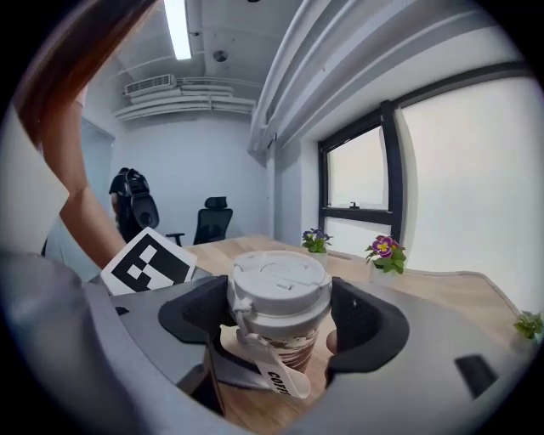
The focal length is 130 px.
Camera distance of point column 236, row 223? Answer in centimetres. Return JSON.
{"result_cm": 233.7}
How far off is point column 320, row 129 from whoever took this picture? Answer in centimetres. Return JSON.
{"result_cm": 118.9}
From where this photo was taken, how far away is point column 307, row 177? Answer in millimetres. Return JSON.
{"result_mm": 1464}
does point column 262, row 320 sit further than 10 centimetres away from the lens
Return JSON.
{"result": false}
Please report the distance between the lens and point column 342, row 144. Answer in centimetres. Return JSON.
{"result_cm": 117.8}
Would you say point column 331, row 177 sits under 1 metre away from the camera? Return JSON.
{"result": false}
